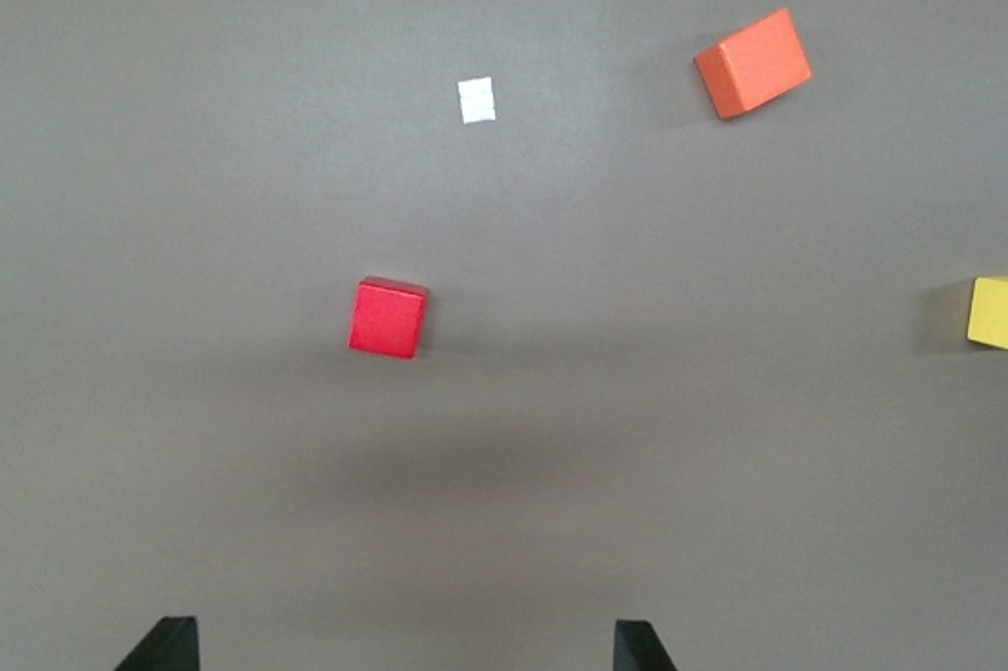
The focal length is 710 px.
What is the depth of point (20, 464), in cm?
58.3
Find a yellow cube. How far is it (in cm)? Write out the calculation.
Pixel: (999, 315)
Edge pixels: (998, 277), (998, 346)
Span in the image = 346 - 277 = 69 px
True span ≈ 5.2 cm
Distance = focal length × true span / span in the image = 710 × 5.2 / 69 = 53.5 cm
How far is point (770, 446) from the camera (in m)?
0.579
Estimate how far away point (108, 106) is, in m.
0.516
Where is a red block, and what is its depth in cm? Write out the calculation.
Pixel: (388, 306)
Edge pixels: (381, 352), (395, 281)
Span in the image = √((395 - 381)² + (352 - 281)²) = 72 px
True span ≈ 5.2 cm
Distance = focal length × true span / span in the image = 710 × 5.2 / 72 = 51.3 cm
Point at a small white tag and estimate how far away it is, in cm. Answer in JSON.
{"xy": [477, 102], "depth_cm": 51.6}
